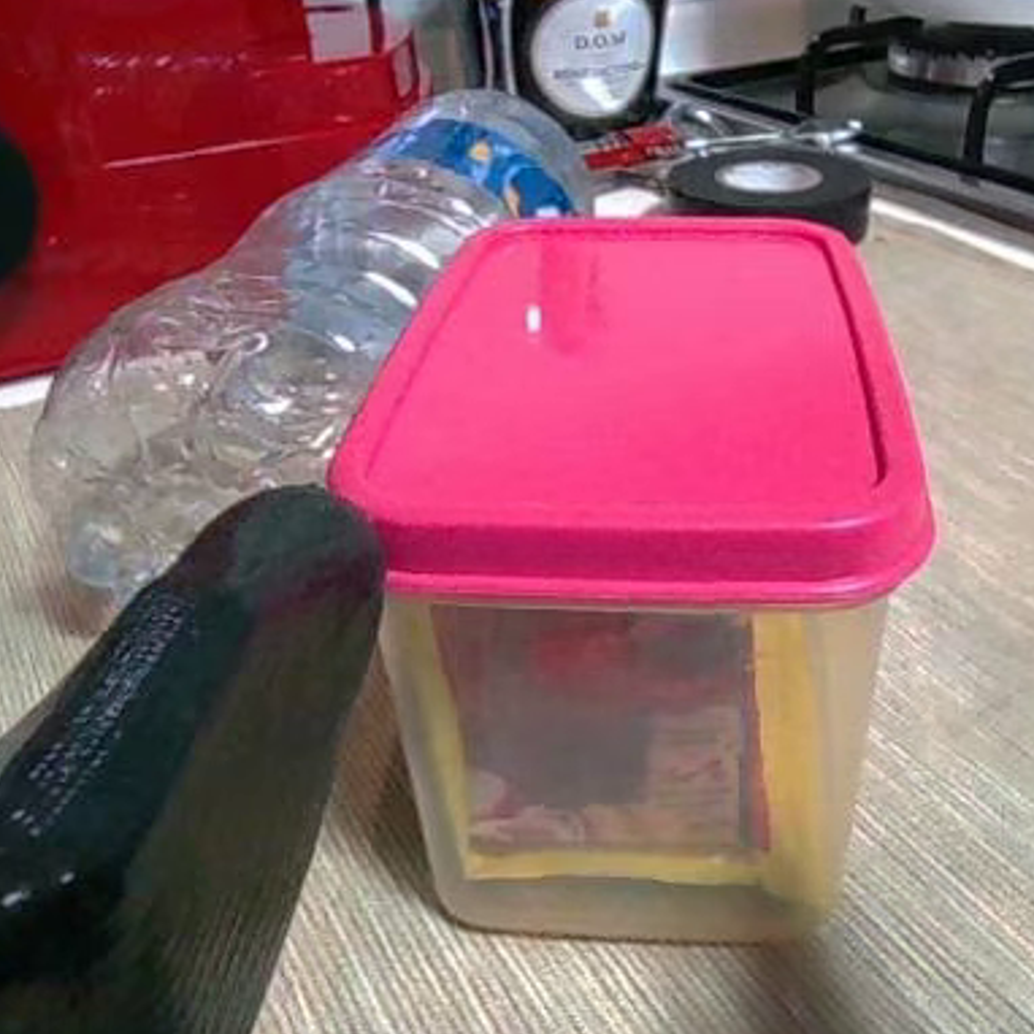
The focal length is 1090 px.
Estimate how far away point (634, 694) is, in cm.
12.2
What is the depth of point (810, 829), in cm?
13.4
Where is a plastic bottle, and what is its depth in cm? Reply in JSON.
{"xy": [280, 336], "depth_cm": 18.7}
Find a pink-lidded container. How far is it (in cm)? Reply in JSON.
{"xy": [642, 580], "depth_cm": 11.3}
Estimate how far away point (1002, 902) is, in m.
0.151
